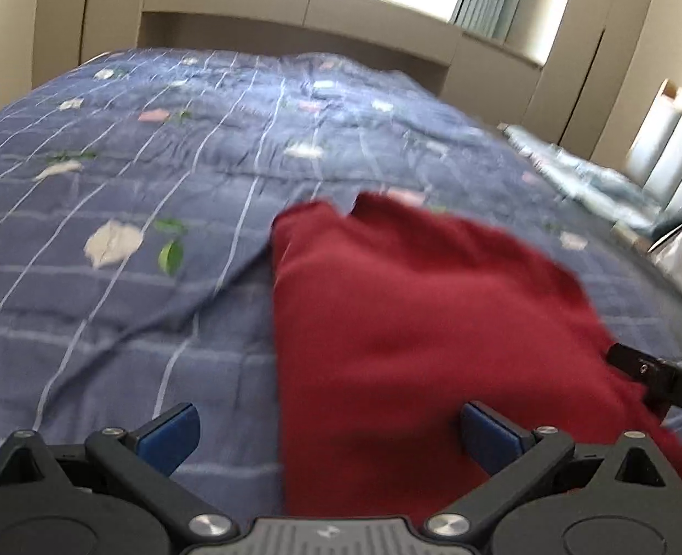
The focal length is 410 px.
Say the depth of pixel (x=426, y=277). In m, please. Approx. 0.235 metres
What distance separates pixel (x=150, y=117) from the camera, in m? Approx. 0.481 metres
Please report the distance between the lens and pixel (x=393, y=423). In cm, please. Approx. 14.2 centimetres
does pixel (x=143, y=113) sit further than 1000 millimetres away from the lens Nope
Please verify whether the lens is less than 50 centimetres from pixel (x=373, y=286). Yep
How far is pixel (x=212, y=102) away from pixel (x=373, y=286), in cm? Approx. 52.9 centimetres
